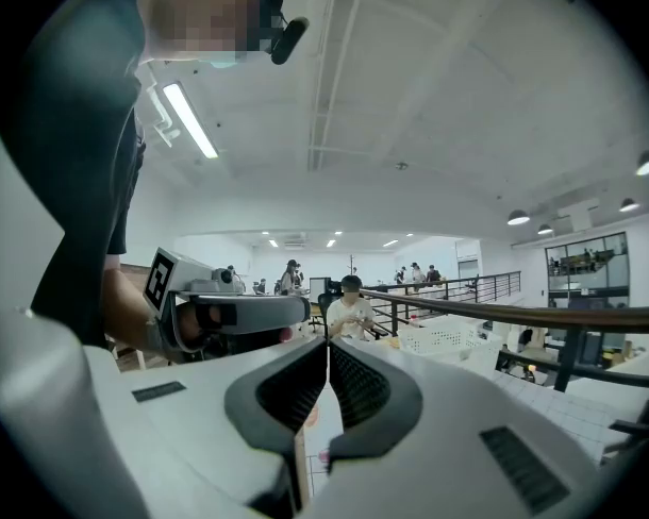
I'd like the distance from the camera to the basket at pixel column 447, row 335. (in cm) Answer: approx. 56.6 centimetres
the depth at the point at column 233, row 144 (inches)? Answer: approx. 88.6 inches
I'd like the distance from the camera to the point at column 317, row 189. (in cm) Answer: approx. 319.3 centimetres
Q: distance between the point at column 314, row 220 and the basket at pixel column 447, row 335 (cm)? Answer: approx. 291.3 centimetres
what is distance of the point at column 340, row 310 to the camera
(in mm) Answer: approx. 1489 millimetres
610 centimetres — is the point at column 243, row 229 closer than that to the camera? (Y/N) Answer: Y
